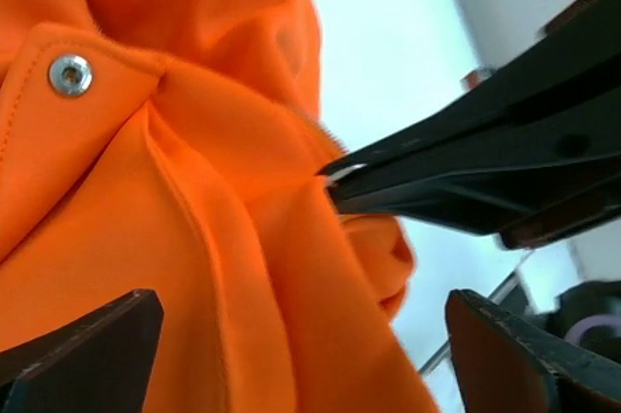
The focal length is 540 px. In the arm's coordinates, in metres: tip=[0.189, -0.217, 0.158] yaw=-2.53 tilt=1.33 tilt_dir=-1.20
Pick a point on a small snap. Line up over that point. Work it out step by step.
Small snap: pixel (69, 71)
Spot straight below the gripper: (241, 313)
Offset right in the picture ≈ -0.052 m
Offset up in the picture ≈ 0.085 m
Picture right, in the arm's axes = (cos(yaw), sin(yaw)) = (cos(-2.53), sin(-2.53)) = (-0.819, -0.574)
Picture up, in the arm's axes = (-sin(yaw), cos(yaw)) = (0.574, -0.819)
Move = offset right × picture right + offset up × picture up = -0.052 × (-0.819, -0.574) + 0.085 × (0.574, -0.819) = (0.091, -0.040) m
Target = tip + move = (0.189, -0.217) + (0.091, -0.040) = (0.280, -0.257) m
Distance to move = √(0.091² + (-0.040)²) = 0.099 m
Lined up before moving (within 0.02 m)? 0.099 ≥ 0.02, so no
